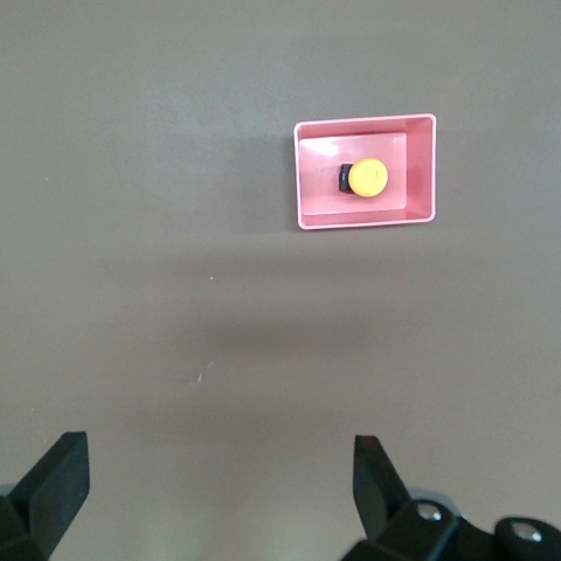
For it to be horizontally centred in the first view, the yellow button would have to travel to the left.
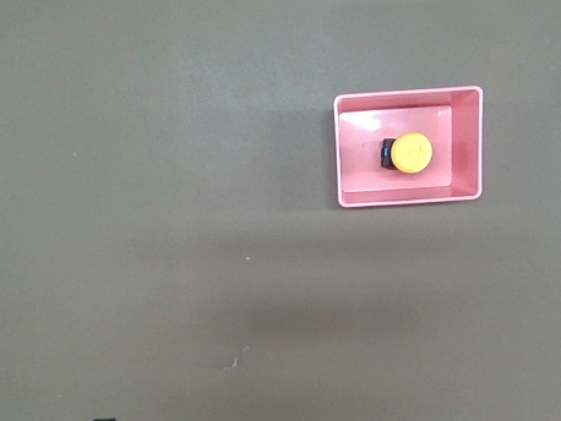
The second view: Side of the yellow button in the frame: right.
